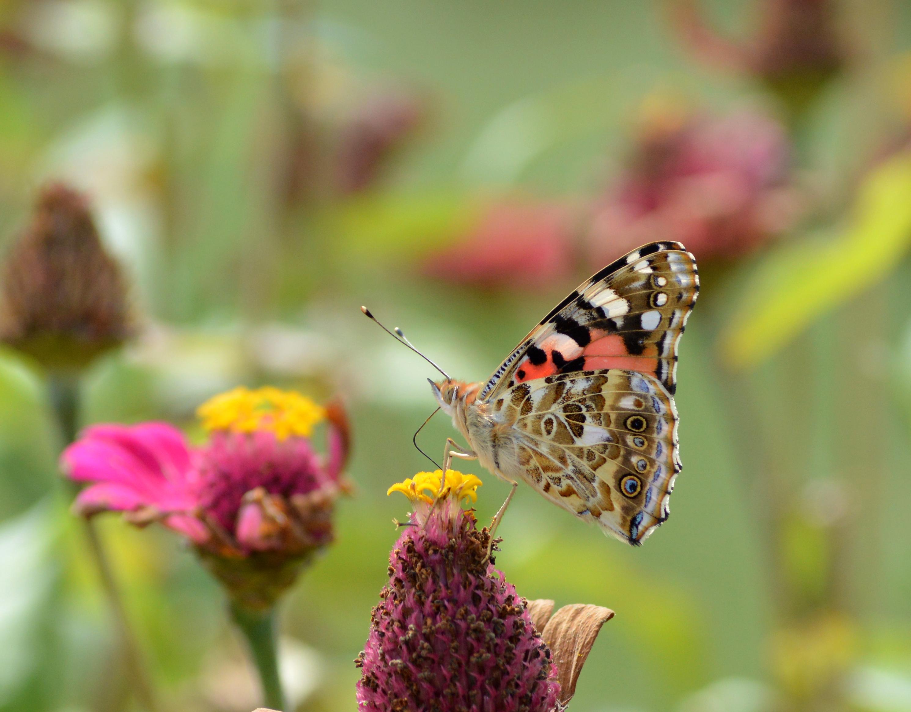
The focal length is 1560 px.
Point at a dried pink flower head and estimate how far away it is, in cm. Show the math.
Pixel: (226, 483)
Edges: (62, 462), (335, 497)
Size in the image = √((335 − 62)² + (497 − 462)²) = 275 px
Actual size ≈ 3.4 cm
Distance = focal length × actual size ÷ size in the image = 1560 × 3.4 ÷ 275 = 19.3 cm
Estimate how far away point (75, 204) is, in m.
0.226
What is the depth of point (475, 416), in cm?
21.6
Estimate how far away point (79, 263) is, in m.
0.222
